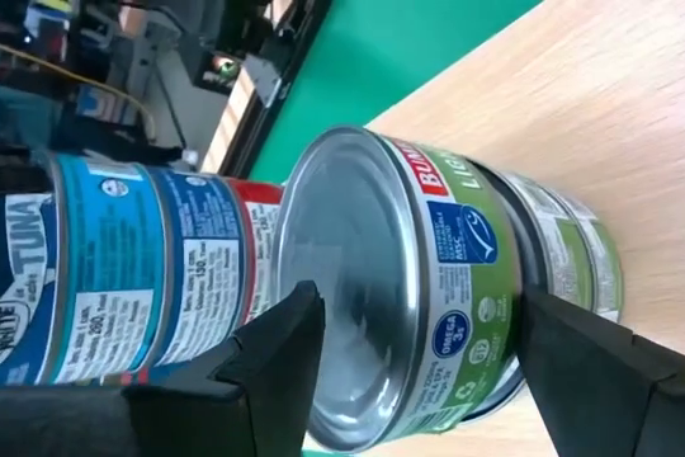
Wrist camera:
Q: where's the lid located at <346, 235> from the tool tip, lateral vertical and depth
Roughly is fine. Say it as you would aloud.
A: Two centimetres to the left, then two centimetres up, then zero centimetres forward
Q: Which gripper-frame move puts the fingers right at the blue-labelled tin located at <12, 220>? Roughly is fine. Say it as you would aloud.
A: Eleven centimetres to the left, then two centimetres up, then one centimetre forward
